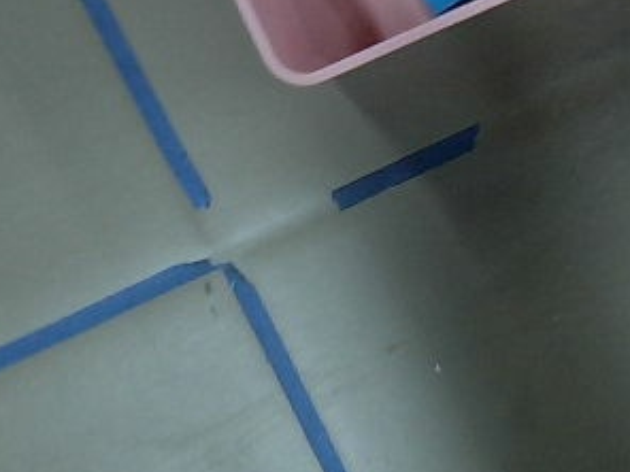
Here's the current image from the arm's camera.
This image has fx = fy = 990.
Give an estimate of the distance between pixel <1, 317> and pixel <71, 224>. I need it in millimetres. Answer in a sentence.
They're about 58 millimetres apart.
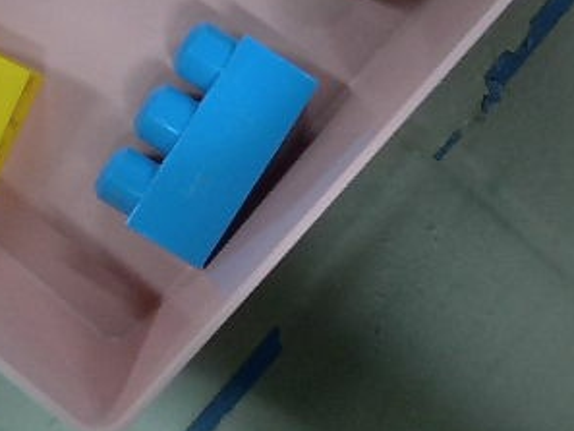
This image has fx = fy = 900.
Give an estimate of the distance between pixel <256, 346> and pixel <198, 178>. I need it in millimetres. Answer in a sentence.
They're about 92 millimetres apart.
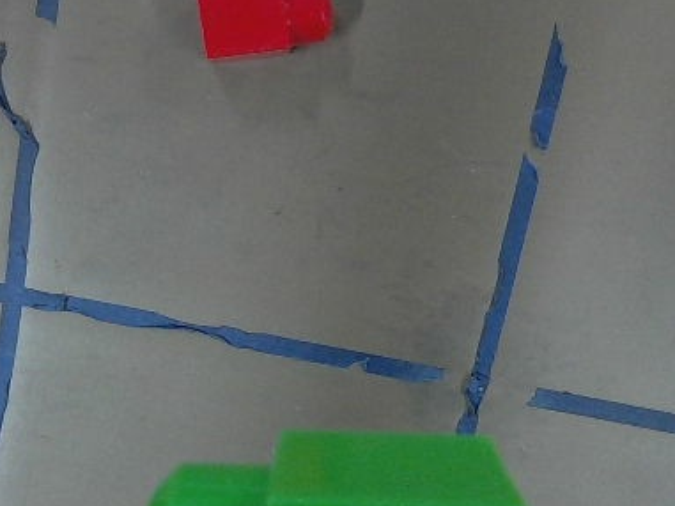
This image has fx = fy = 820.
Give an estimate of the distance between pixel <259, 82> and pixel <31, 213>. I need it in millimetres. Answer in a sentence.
They're about 129 millimetres apart.
